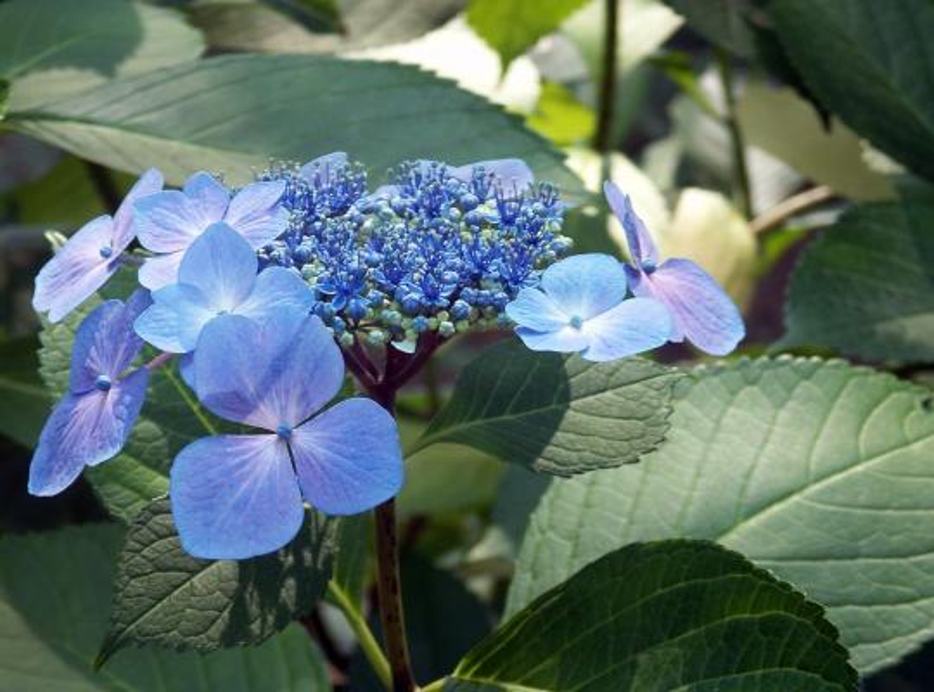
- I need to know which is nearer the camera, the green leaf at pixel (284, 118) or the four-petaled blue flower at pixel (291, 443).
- Going with the four-petaled blue flower.
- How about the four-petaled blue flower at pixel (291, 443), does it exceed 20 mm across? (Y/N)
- Y
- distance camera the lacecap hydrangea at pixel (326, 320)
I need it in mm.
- About 402 mm.
